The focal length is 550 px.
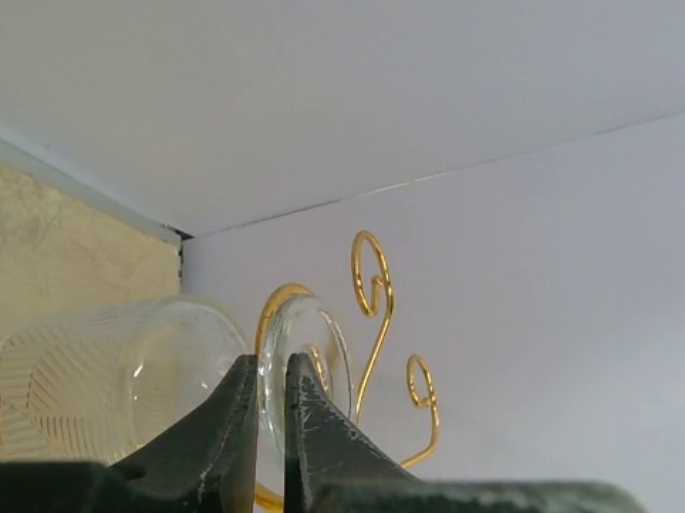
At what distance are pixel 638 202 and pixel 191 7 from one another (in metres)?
0.484

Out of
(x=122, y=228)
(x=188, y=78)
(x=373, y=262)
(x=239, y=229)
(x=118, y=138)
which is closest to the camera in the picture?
(x=188, y=78)

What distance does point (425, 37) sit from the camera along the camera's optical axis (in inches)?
17.72

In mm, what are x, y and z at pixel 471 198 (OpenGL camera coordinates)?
(149, 67, -658)

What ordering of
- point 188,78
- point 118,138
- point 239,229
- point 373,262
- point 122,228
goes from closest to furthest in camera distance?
point 188,78, point 118,138, point 122,228, point 373,262, point 239,229

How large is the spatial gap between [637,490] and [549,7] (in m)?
0.437

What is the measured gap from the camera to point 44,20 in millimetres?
379

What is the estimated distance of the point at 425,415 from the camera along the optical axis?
1.963ft

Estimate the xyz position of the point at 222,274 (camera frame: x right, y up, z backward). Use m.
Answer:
(-0.161, -0.025, -0.730)

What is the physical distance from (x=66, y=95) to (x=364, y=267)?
37.1cm

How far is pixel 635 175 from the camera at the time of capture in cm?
60.9

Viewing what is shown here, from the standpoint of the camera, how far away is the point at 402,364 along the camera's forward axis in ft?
2.043

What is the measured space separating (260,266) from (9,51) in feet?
1.263

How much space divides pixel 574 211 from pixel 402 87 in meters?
0.249

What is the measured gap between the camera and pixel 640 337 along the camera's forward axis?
22.18 inches

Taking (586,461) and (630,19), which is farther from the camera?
(586,461)

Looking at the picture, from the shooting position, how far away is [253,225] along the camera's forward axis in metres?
0.738

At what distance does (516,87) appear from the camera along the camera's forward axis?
1.737ft

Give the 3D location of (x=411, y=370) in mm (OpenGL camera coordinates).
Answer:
(75, -124, -607)

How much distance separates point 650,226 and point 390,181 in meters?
0.281

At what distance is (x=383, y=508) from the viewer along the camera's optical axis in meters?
0.032

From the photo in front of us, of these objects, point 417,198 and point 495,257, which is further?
point 417,198

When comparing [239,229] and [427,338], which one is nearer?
[427,338]
